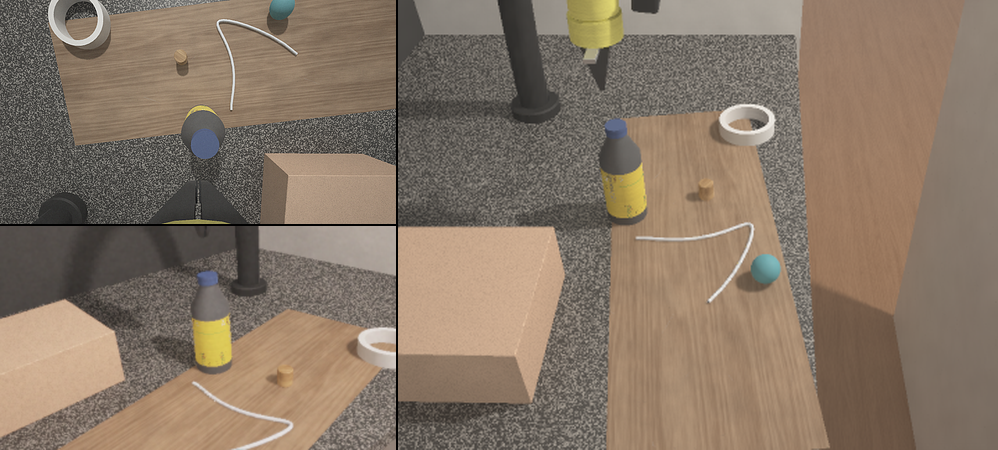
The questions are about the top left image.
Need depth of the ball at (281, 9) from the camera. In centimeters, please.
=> 26.7 centimeters
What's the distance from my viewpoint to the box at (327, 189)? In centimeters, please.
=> 24.9 centimeters
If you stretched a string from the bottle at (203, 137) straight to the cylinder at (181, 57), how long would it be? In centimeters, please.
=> 17.4 centimeters
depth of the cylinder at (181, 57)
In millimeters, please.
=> 284 millimeters
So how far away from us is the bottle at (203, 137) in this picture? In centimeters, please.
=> 16.7 centimeters
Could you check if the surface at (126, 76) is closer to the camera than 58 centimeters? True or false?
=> True
